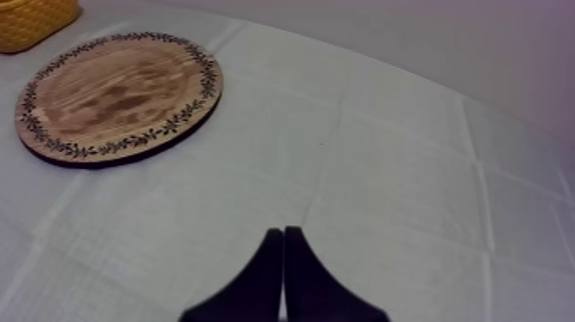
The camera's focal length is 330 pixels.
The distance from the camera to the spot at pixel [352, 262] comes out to 0.297 m.
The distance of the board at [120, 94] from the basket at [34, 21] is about 0.254 m.
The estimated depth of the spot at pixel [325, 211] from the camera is 0.333 m.
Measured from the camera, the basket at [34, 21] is 0.385 m away.
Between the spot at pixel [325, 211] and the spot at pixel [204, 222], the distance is 0.121 m.
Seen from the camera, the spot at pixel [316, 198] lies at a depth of 0.342 m.
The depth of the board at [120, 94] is 0.373 m.
